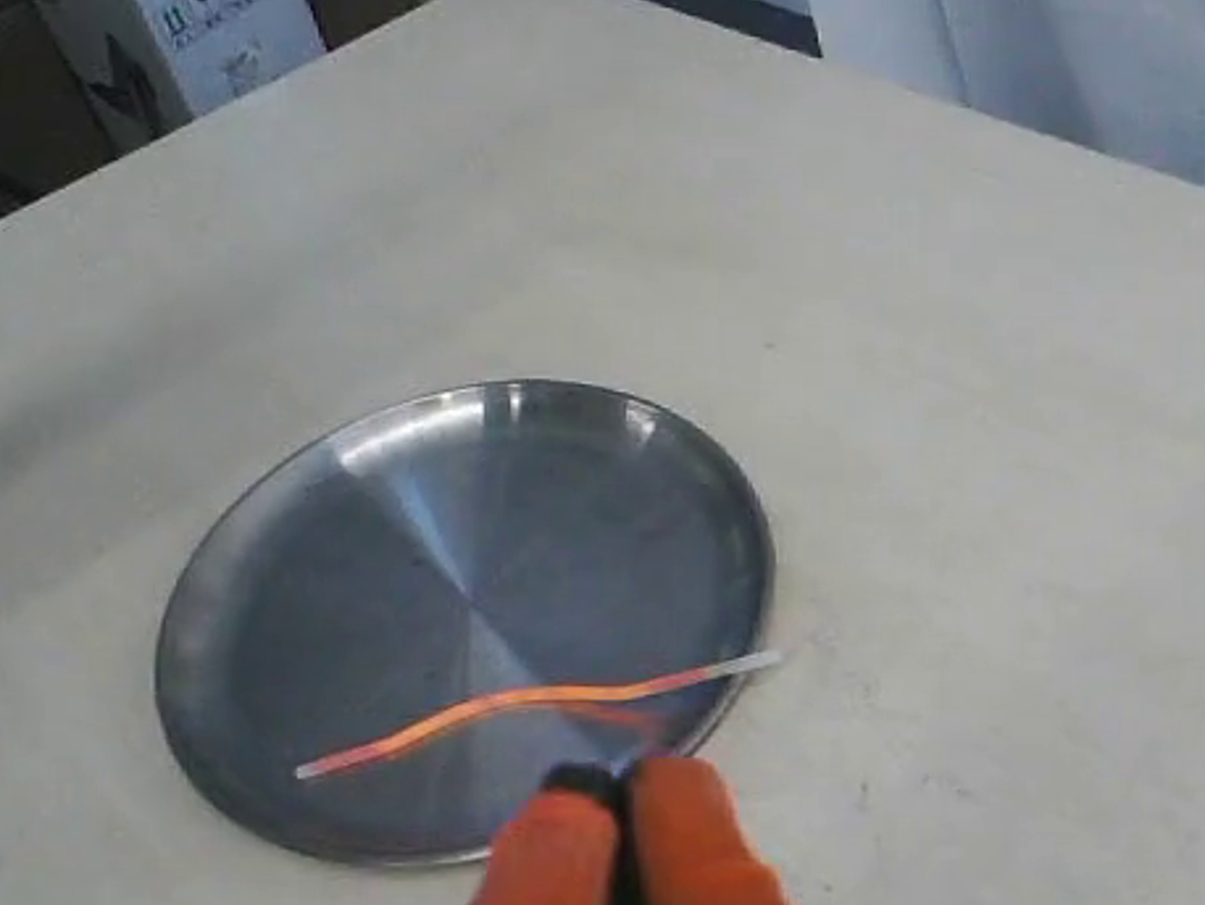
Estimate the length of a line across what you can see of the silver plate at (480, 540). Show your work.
Physical size ≈ 26.3 cm
Edge pixels: (177, 756), (743, 476)
Size in pixels = √((743 − 177)² + (756 − 476)²) = 631 px
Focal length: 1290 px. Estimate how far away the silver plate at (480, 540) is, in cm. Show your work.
Distance from the camera = focal length × physical size ÷ size in pixels = 1290 × 26.3 ÷ 631 = 53.8 cm
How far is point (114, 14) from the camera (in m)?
1.535
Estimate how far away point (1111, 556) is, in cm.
53.3
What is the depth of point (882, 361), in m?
0.642
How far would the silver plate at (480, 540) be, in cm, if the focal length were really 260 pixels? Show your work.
Distance from the camera = focal length × physical size ÷ size in pixels = 260 × 26.3 ÷ 631 = 10.8 cm
